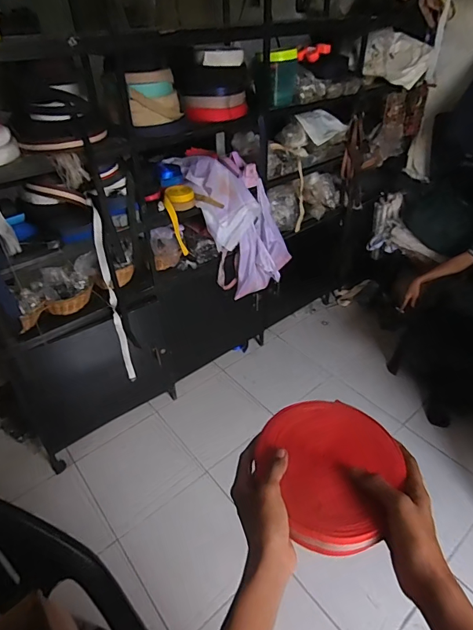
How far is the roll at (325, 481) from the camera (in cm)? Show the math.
Opposite edges: (335, 400), (335, 557)
True size ≈ 18.3 cm
Size in pixels = 557 − 400 = 157 px
Focal length ≈ 400 px
Distance from the camera = focal length × true size / size in pixels = 400 × 18.3 / 157 = 46.6 cm
